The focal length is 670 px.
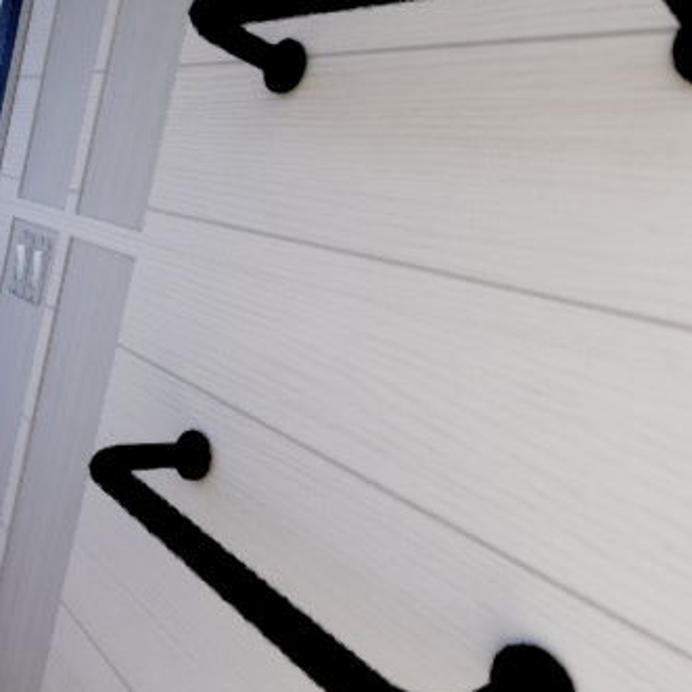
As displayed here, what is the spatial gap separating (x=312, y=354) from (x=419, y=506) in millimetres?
219

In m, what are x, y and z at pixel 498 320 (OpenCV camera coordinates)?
(0.14, -0.02, 0.59)

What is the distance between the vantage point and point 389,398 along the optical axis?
67 cm

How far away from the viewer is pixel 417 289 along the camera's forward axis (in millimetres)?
660

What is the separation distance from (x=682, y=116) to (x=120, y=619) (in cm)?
95

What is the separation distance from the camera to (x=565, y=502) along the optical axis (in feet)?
1.74

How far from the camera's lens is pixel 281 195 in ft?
2.71

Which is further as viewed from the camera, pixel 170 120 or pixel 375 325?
pixel 170 120

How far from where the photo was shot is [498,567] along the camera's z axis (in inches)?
22.3

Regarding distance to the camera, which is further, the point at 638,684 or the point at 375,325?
the point at 375,325

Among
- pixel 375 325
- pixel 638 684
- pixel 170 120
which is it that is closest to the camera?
pixel 638 684

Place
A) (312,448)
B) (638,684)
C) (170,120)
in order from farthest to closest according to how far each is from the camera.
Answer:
(170,120) > (312,448) > (638,684)

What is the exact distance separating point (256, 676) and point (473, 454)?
1.29 ft

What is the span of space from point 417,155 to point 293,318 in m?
0.24

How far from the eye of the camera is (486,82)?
628 mm

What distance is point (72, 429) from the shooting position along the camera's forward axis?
117 centimetres

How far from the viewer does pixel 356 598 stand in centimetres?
67

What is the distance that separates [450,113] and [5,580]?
47.7 inches

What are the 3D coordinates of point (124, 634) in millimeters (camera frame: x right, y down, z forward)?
(-319, 417, 974)

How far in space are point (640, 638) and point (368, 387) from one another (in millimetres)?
332

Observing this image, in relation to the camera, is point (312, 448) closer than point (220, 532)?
Yes

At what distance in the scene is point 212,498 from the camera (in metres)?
0.86

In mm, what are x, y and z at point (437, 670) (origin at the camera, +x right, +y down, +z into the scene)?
(83, 292, 598)
